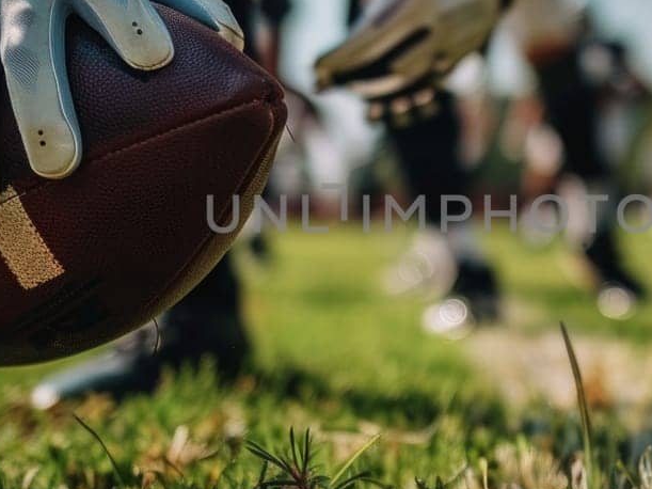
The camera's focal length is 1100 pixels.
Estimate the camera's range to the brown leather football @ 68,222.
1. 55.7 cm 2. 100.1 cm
1
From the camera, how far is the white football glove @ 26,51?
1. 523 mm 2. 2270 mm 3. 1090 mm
1
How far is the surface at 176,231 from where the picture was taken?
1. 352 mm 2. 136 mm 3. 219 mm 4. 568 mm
4
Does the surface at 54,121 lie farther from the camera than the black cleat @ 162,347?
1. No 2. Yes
1
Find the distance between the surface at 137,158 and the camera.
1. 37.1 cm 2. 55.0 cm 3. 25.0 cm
2
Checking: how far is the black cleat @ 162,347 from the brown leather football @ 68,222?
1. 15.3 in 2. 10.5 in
1
